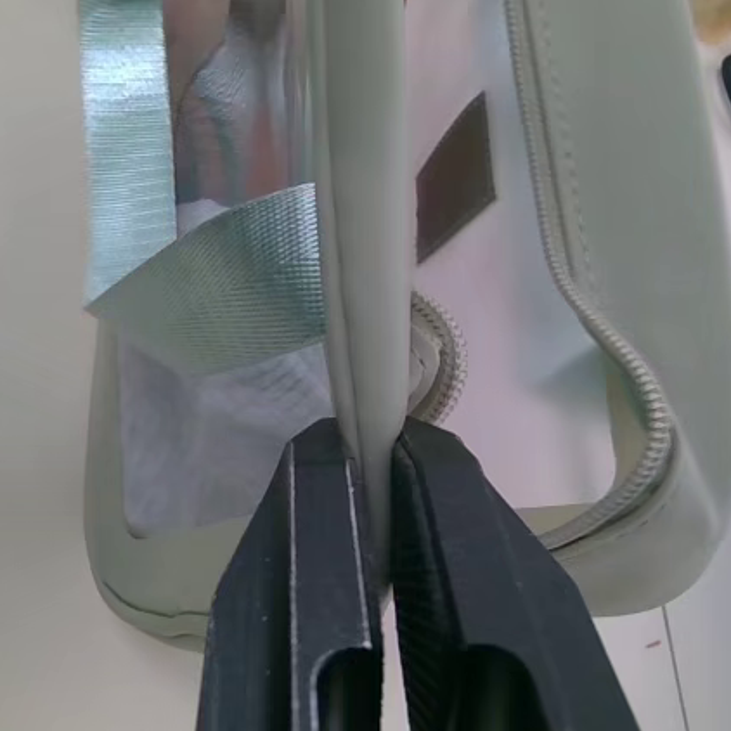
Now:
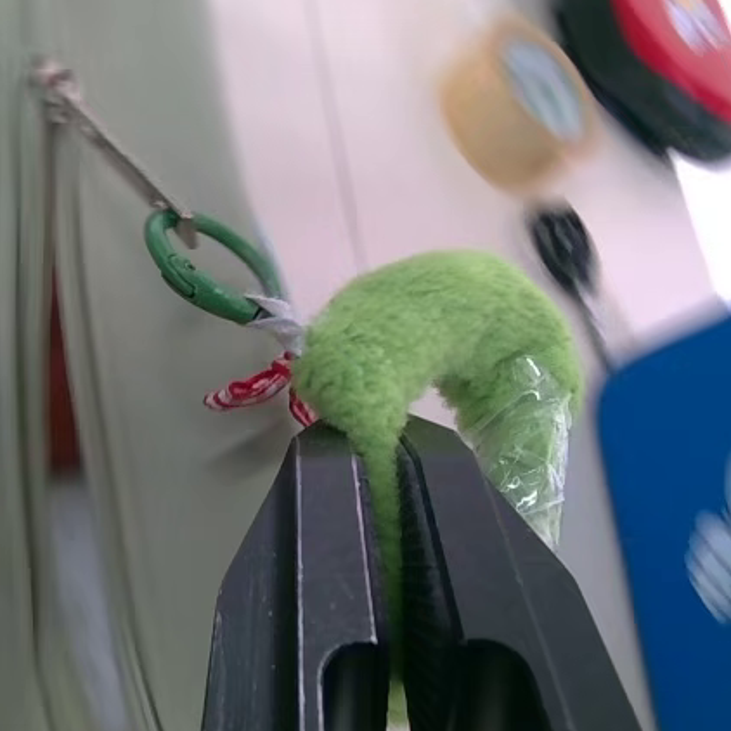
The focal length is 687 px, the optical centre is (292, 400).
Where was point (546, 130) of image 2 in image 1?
out of view
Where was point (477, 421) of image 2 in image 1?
moved
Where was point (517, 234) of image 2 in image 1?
[706, 79]
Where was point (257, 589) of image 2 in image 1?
on the gripper
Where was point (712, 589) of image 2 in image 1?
out of view
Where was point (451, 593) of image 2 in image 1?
on the gripper
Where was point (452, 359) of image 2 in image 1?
moved
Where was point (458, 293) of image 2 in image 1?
out of view
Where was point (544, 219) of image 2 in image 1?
out of view
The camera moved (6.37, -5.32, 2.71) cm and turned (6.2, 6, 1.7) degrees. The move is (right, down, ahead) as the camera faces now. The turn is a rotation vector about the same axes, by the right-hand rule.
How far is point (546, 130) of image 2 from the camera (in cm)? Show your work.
Same point in image 1: out of view, so can't triangulate
Depth ~ 43.2 cm
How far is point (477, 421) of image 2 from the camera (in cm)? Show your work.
Same point in image 1: it moved, so can't triangulate
Depth ~ 10.7 cm
